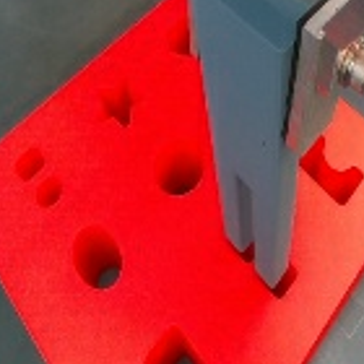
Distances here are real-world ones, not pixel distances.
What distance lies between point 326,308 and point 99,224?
0.474 feet

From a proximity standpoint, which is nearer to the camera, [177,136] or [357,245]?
[357,245]

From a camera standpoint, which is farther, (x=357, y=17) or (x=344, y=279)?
(x=344, y=279)

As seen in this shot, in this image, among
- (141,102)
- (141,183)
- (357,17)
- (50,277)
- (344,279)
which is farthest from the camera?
(141,102)

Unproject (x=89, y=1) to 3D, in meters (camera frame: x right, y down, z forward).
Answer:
(-0.078, -0.116, 0.355)

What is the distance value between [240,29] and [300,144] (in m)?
0.034

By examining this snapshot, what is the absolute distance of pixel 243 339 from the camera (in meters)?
0.227

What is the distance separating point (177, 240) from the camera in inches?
10.12

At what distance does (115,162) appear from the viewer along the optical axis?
287 millimetres

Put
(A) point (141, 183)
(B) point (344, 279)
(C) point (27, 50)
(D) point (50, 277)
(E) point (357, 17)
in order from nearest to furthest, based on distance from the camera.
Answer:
(E) point (357, 17) → (B) point (344, 279) → (D) point (50, 277) → (A) point (141, 183) → (C) point (27, 50)

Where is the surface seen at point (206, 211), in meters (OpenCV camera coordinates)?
(0.016, 0.014, 0.263)

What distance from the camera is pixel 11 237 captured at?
10.71 inches

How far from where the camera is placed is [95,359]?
0.766 feet

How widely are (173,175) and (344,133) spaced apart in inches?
4.98

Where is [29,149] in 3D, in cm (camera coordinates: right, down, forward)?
(-10.6, -1.8, 30.1)

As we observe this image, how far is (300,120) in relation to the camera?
12.2 centimetres

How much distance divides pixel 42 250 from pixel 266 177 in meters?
0.164

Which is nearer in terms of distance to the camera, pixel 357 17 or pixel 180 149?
pixel 357 17

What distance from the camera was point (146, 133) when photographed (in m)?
0.294

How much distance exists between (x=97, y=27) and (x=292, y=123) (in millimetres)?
272

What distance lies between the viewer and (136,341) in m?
0.235

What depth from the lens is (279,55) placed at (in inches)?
4.36

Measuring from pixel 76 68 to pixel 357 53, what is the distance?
291 millimetres
